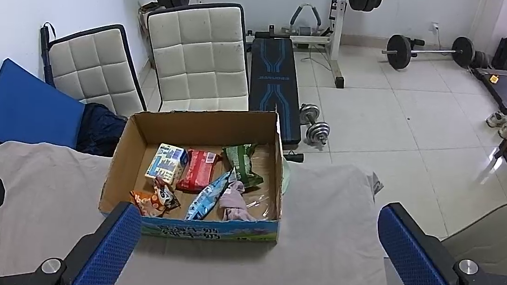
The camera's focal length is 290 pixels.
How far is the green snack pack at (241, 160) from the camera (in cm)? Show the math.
Real size: about 9.3 cm
Opposite edges: (238, 145), (248, 187)
Apparent size = sqrt((248 - 238)^2 + (187 - 145)^2) = 43 px
Distance = focal length * real size / apparent size = 290 * 9.3 / 43 = 62.7 cm
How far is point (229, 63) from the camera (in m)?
1.167
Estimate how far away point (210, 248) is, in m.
0.511
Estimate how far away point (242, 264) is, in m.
0.490
